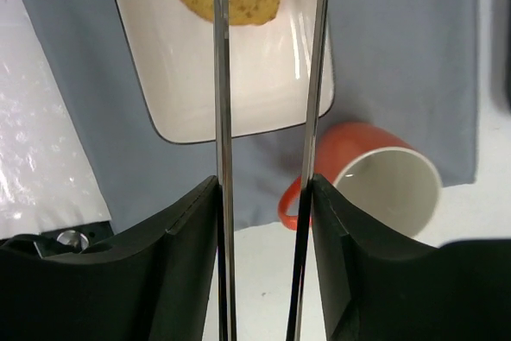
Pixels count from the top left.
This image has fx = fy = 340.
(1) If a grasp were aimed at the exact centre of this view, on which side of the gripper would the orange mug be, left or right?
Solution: right
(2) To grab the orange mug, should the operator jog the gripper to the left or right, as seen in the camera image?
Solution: right
